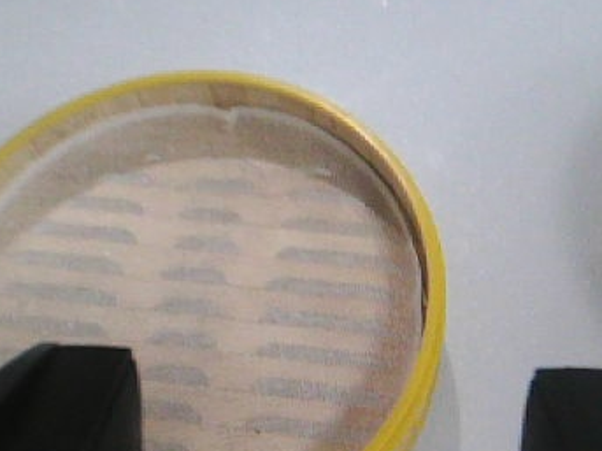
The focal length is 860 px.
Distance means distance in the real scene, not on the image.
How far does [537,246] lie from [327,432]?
139mm

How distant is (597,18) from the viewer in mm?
471

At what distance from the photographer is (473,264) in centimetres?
40.9

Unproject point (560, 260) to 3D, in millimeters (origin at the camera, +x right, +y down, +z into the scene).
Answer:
(124, 17, 406)

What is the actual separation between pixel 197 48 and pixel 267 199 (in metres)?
0.12

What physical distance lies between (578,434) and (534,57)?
398 mm

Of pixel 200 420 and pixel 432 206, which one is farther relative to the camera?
pixel 432 206

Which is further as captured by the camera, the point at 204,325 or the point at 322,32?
the point at 322,32

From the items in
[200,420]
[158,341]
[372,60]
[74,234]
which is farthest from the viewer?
[372,60]

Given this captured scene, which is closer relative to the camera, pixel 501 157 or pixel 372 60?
pixel 501 157

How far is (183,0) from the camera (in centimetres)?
50.6

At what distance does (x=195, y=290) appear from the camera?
402 mm

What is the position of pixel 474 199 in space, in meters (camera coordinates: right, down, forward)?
(0.087, -0.013, 0.426)

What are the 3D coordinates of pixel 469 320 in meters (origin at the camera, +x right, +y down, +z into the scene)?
(0.078, 0.044, 0.396)

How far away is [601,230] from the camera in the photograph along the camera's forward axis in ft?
1.35

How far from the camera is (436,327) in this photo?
33.7cm

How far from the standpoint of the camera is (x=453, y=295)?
0.40m

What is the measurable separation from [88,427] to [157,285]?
311 mm

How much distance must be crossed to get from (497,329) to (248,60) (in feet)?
0.67

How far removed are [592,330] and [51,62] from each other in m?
0.32

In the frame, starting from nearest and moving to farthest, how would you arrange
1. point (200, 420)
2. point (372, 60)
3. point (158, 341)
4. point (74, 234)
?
point (200, 420)
point (158, 341)
point (74, 234)
point (372, 60)

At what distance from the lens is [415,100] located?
45.7 centimetres

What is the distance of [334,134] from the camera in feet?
1.30
